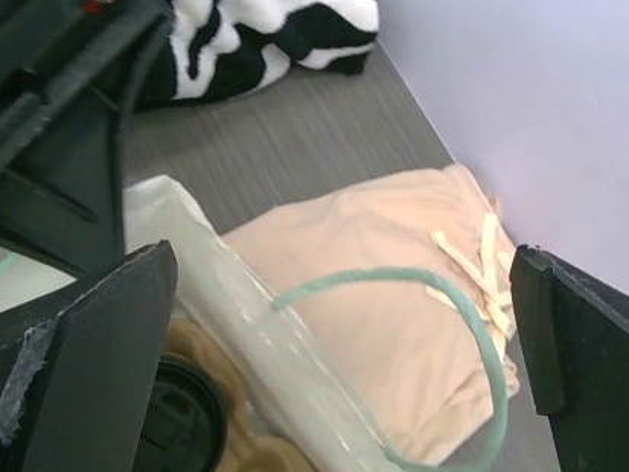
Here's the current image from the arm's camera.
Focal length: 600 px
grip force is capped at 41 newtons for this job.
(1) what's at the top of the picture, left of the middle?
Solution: it's a piece of black and white patterned fabric.
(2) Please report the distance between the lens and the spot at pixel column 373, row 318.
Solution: 52.4cm
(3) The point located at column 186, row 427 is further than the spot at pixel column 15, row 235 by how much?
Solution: 13.1cm
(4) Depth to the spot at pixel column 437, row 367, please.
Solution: 52.8cm
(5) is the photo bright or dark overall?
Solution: fairly bright
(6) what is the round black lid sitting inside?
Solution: it's inside the whitish plastic bag, in a brown holder.
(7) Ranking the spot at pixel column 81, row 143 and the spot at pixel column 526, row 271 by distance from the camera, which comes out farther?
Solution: the spot at pixel column 81, row 143
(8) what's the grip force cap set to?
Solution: the grip force cap is 41 newtons.
